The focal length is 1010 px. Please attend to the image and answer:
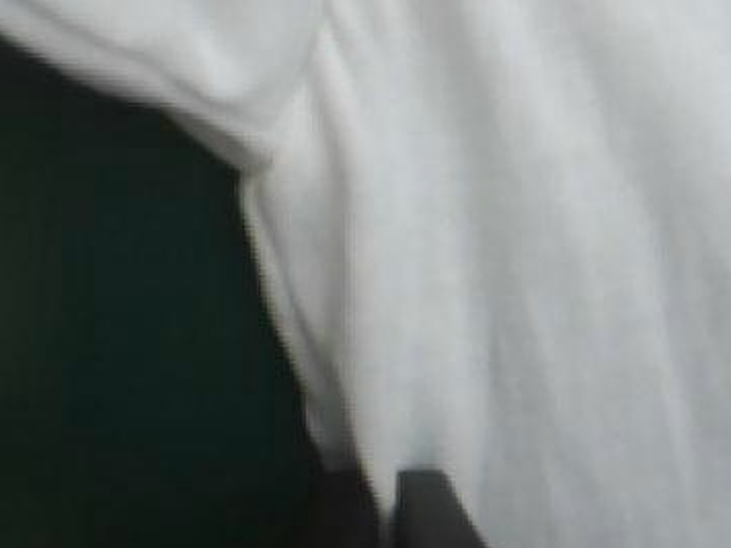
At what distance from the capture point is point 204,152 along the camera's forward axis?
0.113m

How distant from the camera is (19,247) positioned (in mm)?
116

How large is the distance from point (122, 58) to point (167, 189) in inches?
0.72

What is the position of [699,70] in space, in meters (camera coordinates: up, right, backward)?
(0.023, 0.037, -0.114)

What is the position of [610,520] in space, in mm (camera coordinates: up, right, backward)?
(-29, 29, -119)

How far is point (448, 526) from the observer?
100 mm

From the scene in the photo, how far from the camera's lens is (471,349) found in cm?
11.6

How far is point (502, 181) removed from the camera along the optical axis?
4.44 inches

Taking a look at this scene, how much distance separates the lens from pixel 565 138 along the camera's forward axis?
112 mm

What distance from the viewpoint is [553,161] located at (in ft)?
0.370

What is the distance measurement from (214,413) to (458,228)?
1.42 inches

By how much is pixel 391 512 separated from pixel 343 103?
0.143ft

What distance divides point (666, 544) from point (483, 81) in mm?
59

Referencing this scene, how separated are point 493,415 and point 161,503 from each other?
4.1 cm

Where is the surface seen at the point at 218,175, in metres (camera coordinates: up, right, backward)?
(0.011, -0.016, -0.114)

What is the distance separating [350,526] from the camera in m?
0.100

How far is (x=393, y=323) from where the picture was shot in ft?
0.370

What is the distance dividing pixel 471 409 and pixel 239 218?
3.4 centimetres
